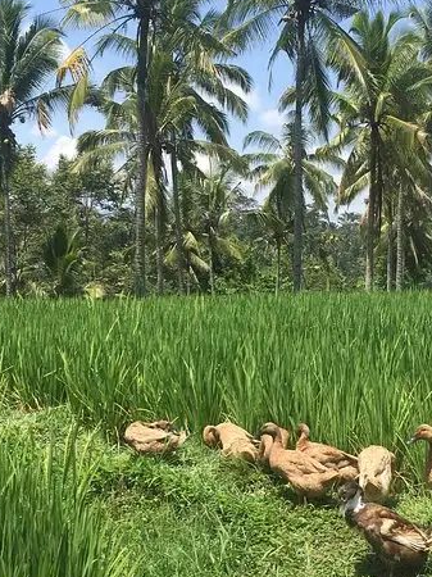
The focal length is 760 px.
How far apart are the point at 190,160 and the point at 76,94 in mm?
7346

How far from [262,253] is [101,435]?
109 feet

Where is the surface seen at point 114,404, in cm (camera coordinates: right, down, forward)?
(-63, 73, 476)

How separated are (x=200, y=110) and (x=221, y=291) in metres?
8.73

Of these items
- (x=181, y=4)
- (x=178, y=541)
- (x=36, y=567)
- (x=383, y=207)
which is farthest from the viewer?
(x=383, y=207)

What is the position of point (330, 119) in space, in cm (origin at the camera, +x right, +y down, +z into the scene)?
(309, -456, 2049)

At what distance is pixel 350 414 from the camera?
415 centimetres

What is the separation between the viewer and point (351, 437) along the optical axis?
4.17 meters

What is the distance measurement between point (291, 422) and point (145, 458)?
87cm

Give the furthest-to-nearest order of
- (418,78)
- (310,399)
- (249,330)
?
(418,78), (249,330), (310,399)

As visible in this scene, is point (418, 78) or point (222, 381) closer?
point (222, 381)

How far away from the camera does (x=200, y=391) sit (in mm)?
4684

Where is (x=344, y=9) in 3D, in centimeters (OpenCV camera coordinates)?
(306, -664, 1808)

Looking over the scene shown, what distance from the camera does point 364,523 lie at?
2.90 m

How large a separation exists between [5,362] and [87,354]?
0.96 metres

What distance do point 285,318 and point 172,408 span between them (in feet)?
7.87

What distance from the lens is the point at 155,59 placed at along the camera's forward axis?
796 inches

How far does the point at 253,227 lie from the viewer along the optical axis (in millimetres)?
38222

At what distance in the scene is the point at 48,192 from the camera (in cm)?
2755

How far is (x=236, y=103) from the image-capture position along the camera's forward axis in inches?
886

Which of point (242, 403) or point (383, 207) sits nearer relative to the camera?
point (242, 403)

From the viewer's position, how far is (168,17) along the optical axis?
17.3 metres

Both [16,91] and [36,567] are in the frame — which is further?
[16,91]
